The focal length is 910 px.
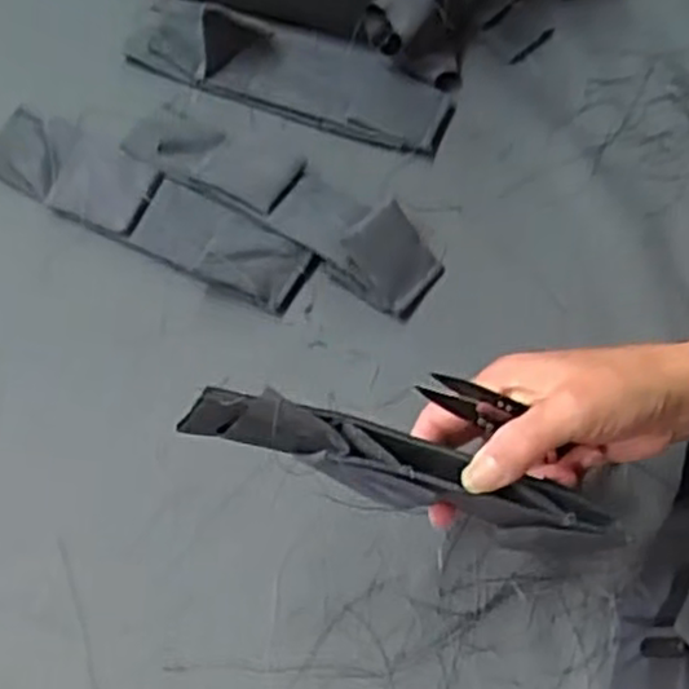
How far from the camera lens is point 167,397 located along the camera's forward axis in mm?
486

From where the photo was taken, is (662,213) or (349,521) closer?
(349,521)

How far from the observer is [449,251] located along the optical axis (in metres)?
0.54

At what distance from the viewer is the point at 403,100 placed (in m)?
0.58

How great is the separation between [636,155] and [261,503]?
0.32 m

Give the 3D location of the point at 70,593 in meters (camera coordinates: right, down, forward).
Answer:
(-0.134, 0.122, 0.443)

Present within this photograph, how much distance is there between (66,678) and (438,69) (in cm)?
40.9

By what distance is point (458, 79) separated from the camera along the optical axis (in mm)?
585

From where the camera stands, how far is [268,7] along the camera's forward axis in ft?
2.02

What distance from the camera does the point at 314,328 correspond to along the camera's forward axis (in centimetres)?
51.5

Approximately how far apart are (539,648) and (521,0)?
1.352ft

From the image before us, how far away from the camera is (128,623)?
1.437 feet

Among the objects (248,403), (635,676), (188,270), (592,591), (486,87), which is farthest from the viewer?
(486,87)

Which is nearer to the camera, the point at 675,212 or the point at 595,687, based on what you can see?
the point at 595,687

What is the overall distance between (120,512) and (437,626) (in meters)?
0.17

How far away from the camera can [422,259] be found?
0.52 meters

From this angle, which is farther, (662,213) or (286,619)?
(662,213)

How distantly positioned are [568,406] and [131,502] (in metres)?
0.23

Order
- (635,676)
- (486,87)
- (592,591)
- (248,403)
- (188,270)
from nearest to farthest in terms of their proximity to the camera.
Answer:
(248,403), (635,676), (592,591), (188,270), (486,87)

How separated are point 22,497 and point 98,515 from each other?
3.8cm

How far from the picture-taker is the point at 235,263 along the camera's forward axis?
1.706 ft

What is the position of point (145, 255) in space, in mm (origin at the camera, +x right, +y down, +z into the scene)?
(-111, -48, 531)

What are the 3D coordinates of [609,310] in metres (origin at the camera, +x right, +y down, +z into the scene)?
(0.156, -0.019, 0.533)
